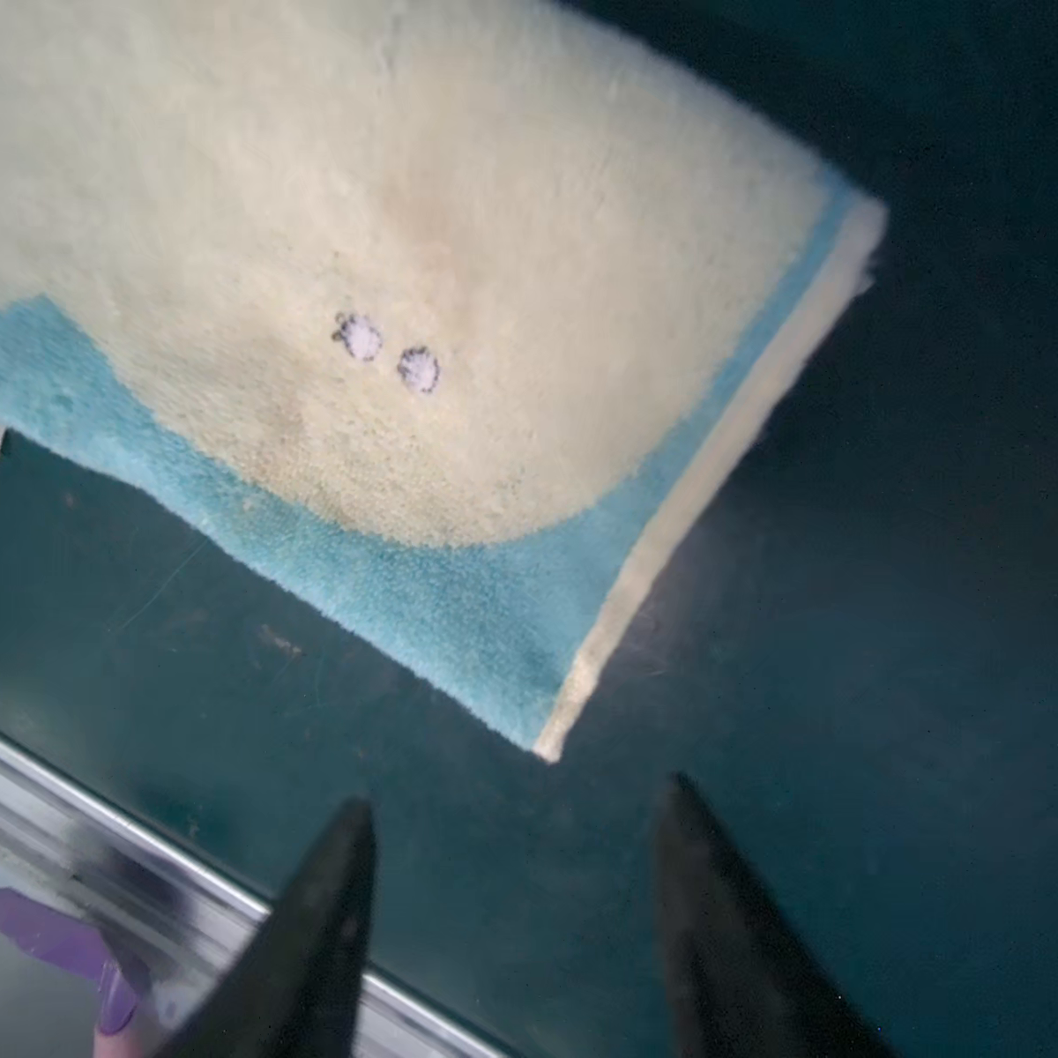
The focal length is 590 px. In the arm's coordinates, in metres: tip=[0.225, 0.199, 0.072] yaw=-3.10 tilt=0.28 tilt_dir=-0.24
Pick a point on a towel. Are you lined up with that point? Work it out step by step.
Towel: pixel (291, 275)
Where the gripper would land: (545, 648)
Error right in the image ≈ -0.056 m
Error up in the image ≈ 0.074 m
Image right, in the arm's axes = (cos(yaw), sin(yaw)) = (cos(-3.10), sin(-3.10)) = (-0.999, -0.042)
Image up, in the arm's axes = (-sin(yaw), cos(yaw)) = (0.042, -0.999)
Move = error right · image right + error up · image up = -0.056 · (-0.999, -0.042) + 0.074 · (0.042, -0.999) = (0.059, -0.072) m
New position = tip + move = (0.225, 0.199) + (0.059, -0.072) = (0.284, 0.127) m
Distance to move = √(0.059² + (-0.072)²) = 0.093 m
Lined up (within 0.02 m)? 0.093 ≥ 0.02, so no
